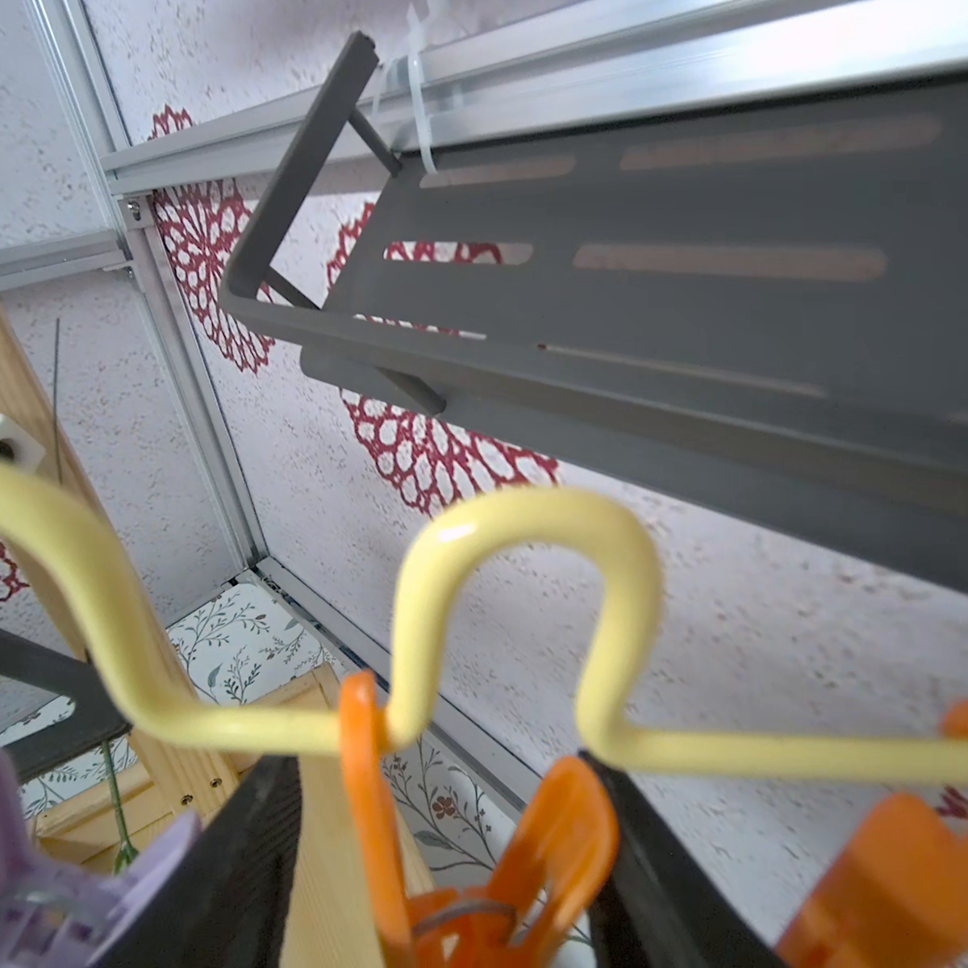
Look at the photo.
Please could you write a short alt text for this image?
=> A close-up of a gripper holding an orange plastic clip by a bent, glossy rod, with a slotted shelf above.
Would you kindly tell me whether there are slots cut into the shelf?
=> Yes, there are.
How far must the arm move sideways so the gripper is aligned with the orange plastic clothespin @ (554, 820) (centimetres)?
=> right by 1.8 cm
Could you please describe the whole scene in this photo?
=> A smooth yellow rod with a raised loop runs across the foreground, with orange plastic pieces near it and a purple one at the lower left. Behind it, a dark grey slotted shelf is fixed to a metal rail in front of a pale speckled wall with red lacy patterns. Light wooden pieces and a surface with a leafy print can be seen lower down.
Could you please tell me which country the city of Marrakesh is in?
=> Morocco.
